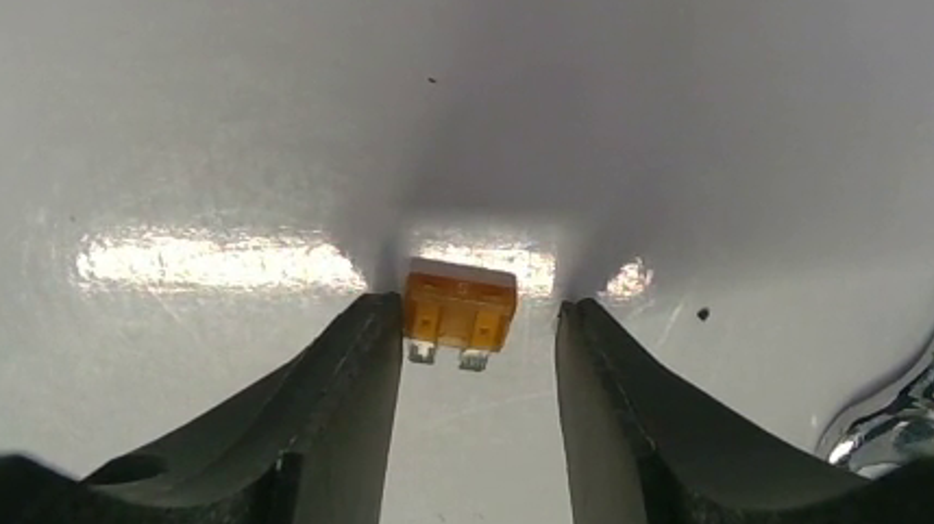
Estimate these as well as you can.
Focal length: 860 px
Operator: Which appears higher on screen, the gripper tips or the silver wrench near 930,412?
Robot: the gripper tips
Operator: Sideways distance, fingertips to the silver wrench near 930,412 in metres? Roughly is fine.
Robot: 0.09 right
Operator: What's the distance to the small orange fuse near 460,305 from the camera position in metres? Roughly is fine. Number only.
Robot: 0.15
